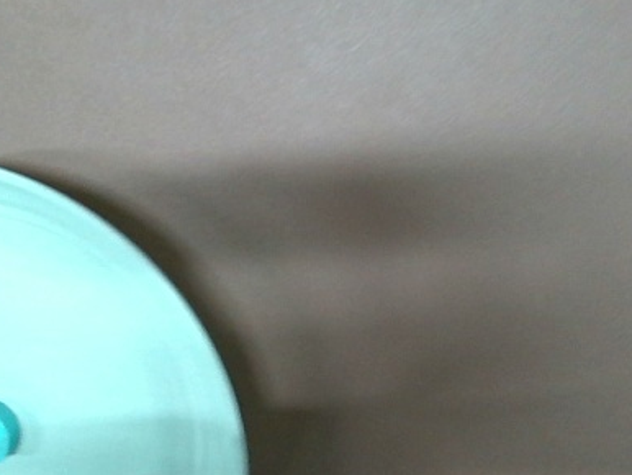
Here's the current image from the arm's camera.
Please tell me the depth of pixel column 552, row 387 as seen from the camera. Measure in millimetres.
209 millimetres.
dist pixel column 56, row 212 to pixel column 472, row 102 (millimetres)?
126 millimetres.
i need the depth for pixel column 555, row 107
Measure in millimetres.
193 millimetres.
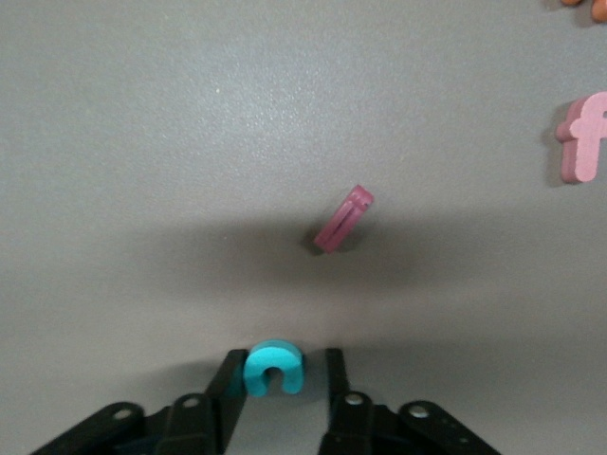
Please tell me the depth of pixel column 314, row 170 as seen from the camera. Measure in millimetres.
143 millimetres.
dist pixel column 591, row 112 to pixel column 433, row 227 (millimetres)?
70 millimetres.
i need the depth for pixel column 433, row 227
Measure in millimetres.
147 millimetres.
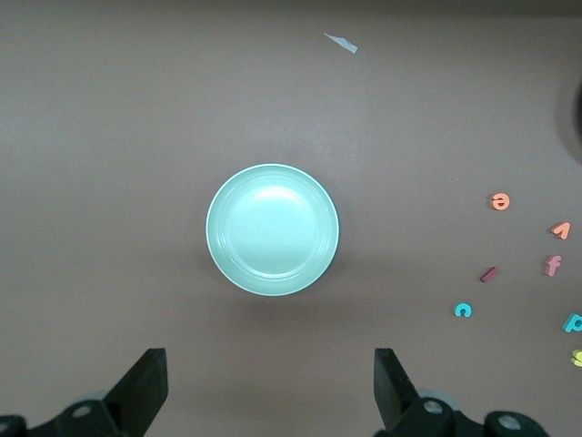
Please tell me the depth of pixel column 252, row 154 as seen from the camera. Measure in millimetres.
538 millimetres.
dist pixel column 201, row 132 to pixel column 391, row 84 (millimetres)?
295 millimetres.
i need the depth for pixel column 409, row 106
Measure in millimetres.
526 millimetres.
